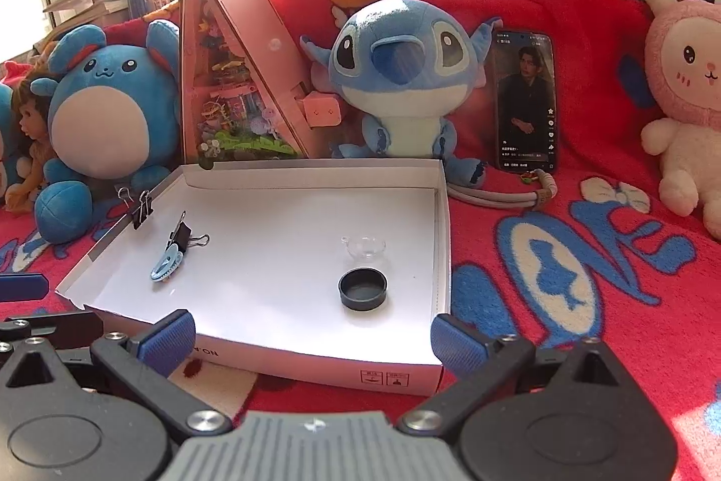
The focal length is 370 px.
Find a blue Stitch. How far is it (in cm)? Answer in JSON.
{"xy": [401, 70], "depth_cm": 29.9}
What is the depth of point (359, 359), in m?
0.180
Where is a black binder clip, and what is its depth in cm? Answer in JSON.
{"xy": [181, 235], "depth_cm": 33.3}
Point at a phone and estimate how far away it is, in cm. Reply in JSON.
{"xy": [526, 100], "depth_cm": 35.0}
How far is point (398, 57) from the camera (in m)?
0.293
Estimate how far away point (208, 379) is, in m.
0.219
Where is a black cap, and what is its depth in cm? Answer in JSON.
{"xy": [364, 289], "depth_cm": 25.8}
